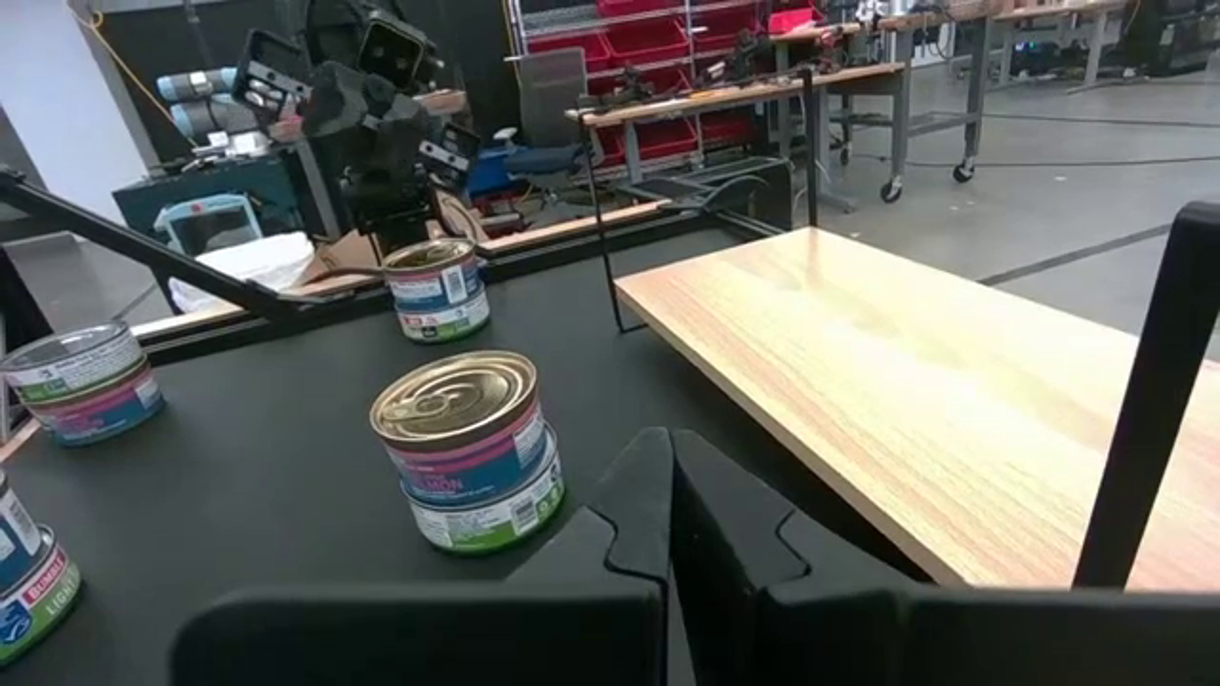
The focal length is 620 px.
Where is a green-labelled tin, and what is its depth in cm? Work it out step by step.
Position in the image: (481, 530)
Endpoints: (425, 537), (560, 470)
Size in pixels = √((560 − 425)² + (537 − 470)²) = 151 px
Physical size ≈ 7.6 cm
Distance = focal length × physical size ÷ size in pixels = 620 × 7.6 ÷ 151 = 31.2 cm
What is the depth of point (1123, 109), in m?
4.60
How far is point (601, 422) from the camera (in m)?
0.41
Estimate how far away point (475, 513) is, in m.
0.30
